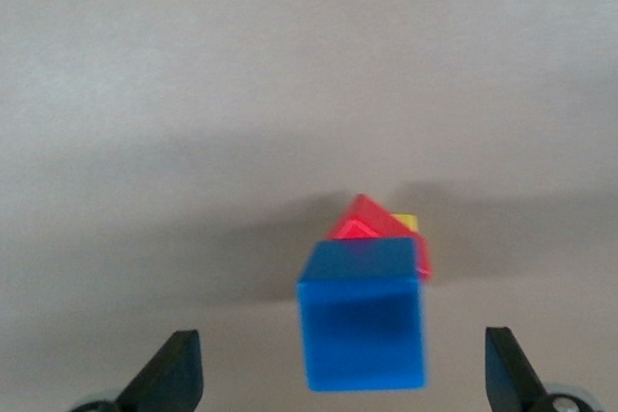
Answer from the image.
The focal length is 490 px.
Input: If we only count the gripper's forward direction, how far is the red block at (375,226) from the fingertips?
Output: 81 millimetres.
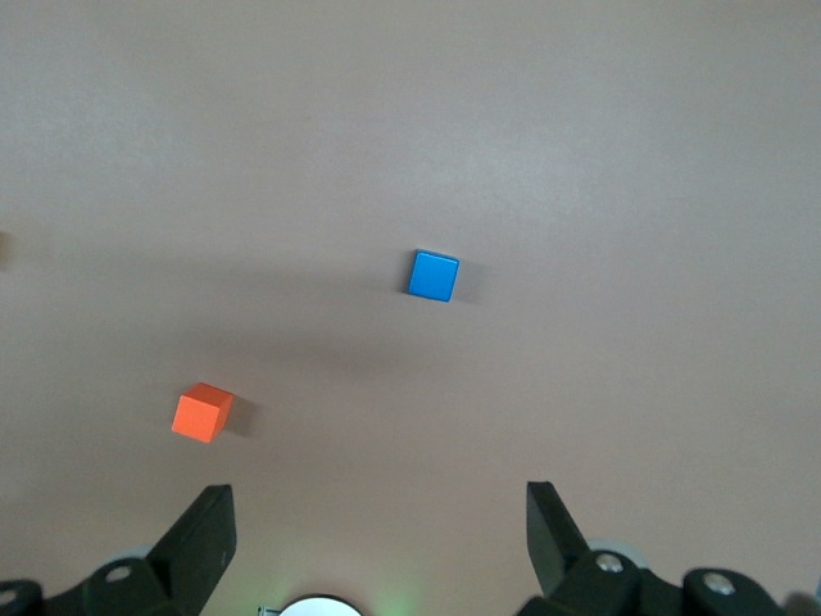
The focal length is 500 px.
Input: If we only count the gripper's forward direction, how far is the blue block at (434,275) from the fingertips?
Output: 416 millimetres.
